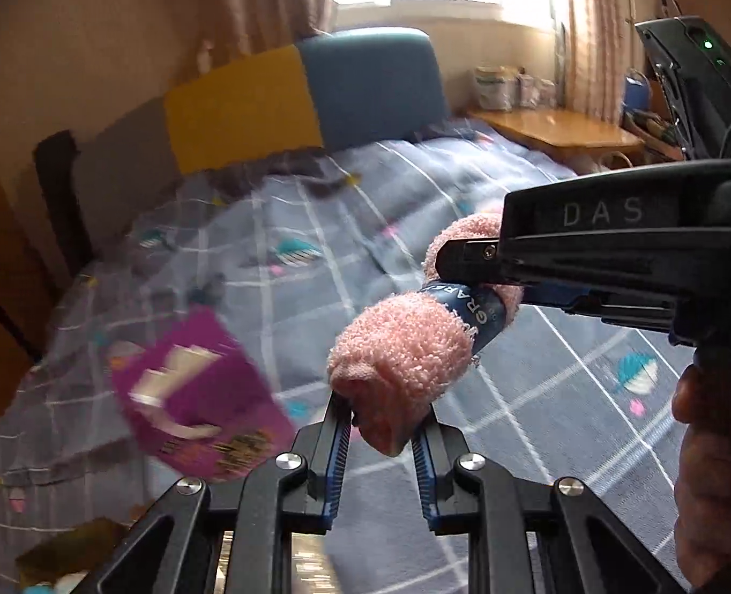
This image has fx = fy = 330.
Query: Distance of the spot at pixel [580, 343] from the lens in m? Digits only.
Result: 0.310
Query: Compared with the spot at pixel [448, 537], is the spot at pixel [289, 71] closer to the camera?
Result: No.
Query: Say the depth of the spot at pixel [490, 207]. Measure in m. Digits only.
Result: 0.474
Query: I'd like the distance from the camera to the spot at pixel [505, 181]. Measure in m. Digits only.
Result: 0.515
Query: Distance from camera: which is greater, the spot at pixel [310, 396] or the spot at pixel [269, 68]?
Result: spot at pixel [269, 68]
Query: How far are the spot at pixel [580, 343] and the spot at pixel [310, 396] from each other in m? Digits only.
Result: 0.302
